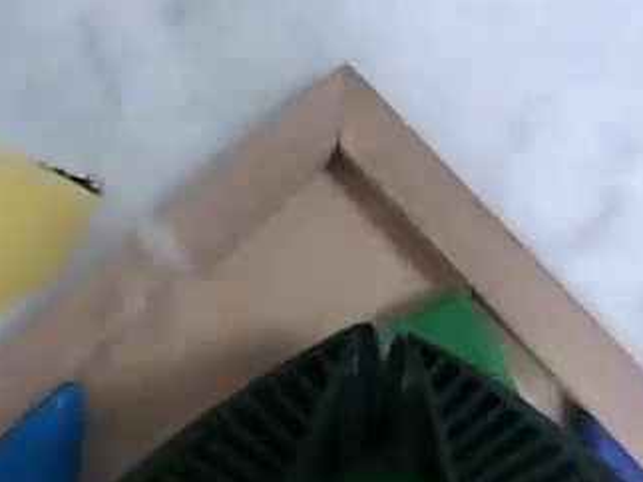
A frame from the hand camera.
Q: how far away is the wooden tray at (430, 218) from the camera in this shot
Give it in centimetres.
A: around 14.3 centimetres
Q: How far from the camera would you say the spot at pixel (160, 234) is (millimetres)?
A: around 148 millimetres
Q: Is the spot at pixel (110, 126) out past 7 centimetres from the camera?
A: yes
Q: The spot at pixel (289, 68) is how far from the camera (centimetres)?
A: around 15.2 centimetres
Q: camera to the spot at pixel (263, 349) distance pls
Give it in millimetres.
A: around 144 millimetres
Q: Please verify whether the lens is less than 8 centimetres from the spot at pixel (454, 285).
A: no
